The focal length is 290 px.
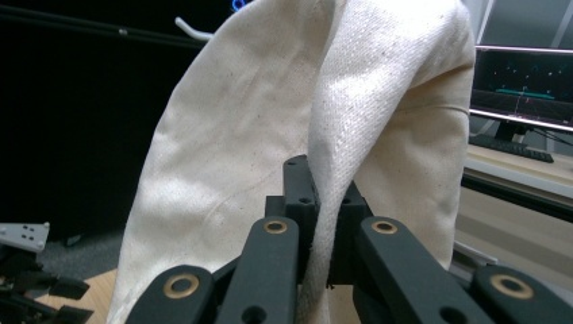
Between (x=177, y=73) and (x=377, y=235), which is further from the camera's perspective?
(x=177, y=73)

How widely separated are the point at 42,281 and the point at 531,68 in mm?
1837

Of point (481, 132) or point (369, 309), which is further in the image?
point (481, 132)

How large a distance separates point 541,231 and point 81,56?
1.738m

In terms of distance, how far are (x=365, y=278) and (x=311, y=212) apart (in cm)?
2.1

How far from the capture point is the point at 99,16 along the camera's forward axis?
102.5 cm

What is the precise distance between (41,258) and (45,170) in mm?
464

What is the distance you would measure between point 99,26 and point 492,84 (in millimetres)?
1728

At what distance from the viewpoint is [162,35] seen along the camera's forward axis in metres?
1.196

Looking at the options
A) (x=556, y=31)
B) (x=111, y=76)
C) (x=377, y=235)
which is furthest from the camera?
(x=556, y=31)

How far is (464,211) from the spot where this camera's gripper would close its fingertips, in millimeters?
1225

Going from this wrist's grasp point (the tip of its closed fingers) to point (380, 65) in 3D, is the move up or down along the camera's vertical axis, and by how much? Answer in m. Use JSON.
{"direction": "up", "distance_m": 0.036}

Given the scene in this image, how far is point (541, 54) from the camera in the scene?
4.324 feet

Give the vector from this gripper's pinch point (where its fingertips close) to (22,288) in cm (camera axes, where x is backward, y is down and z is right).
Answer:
(-24.1, 14.7, -32.7)

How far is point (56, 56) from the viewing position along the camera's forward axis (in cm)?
100.7

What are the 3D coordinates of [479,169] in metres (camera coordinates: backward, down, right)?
(-1.129, 0.030, 0.747)

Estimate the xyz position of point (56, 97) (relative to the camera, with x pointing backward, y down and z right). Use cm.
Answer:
(-106.1, -23.3, -83.7)

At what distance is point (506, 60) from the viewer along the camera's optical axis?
54.88 inches

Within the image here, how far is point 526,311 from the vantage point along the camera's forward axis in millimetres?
48

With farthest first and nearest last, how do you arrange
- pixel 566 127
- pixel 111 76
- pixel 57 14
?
pixel 566 127
pixel 111 76
pixel 57 14

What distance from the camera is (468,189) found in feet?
3.578

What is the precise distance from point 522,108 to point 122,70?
1.791 metres

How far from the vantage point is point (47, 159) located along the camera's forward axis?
113.5cm

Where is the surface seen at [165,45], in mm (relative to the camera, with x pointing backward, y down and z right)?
(-1234, -493, -508)

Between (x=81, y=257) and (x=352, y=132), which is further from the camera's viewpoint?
(x=81, y=257)

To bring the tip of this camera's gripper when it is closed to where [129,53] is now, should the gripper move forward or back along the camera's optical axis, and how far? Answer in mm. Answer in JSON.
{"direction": "forward", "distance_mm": 1045}

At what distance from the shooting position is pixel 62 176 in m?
1.197
